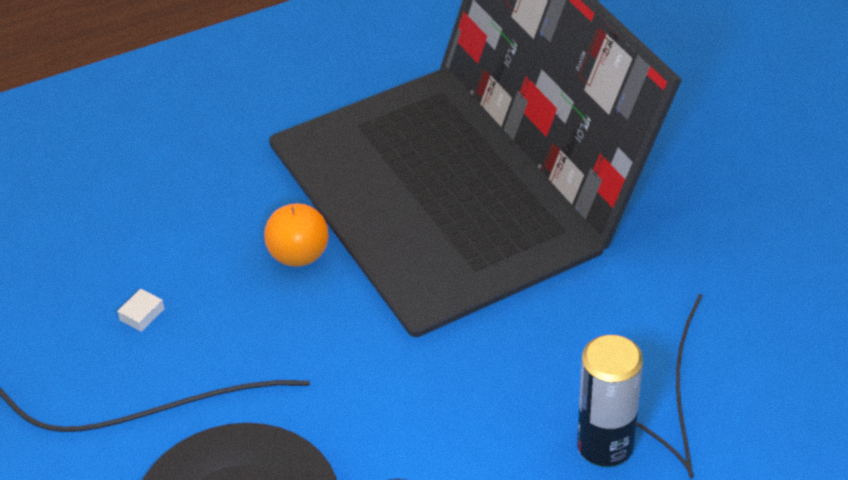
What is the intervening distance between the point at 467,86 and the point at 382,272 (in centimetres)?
29.3

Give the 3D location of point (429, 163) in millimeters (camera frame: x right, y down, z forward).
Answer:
(6, -84, 1694)

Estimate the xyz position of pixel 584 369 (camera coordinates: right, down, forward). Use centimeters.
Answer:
(14.0, 11.3, 134.0)

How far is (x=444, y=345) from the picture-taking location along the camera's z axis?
5.016ft

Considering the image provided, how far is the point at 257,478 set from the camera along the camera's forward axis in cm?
142.0

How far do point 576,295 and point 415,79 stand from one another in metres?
0.37

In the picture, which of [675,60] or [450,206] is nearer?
[450,206]

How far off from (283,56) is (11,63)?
5.294 feet

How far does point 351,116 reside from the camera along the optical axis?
175.4 centimetres

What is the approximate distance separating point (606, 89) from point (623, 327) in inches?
9.57

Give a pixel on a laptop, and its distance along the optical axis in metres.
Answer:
[488,157], 1.697 metres

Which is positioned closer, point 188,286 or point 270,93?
point 188,286

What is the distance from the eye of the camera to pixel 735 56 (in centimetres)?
182.3

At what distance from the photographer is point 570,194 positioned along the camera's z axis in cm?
163.1

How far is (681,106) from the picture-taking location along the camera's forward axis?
1764 mm

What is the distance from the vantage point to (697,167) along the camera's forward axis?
1.69 m

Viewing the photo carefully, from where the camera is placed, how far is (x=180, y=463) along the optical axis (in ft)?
4.68

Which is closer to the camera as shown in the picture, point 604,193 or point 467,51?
point 604,193
